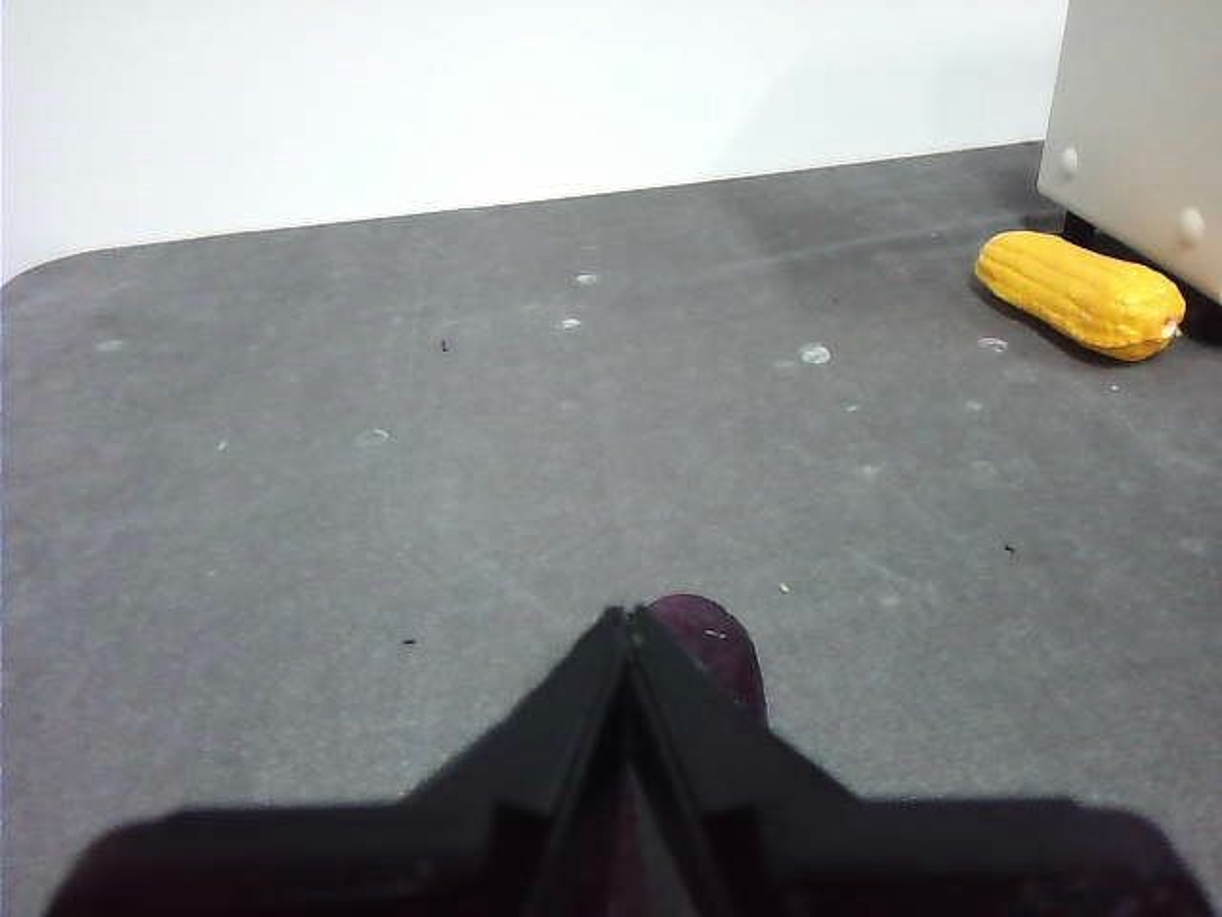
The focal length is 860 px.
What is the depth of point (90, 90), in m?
0.63
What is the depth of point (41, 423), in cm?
45.5
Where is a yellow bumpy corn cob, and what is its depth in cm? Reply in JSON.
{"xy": [1117, 306], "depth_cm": 40.6}
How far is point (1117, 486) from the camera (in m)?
0.34
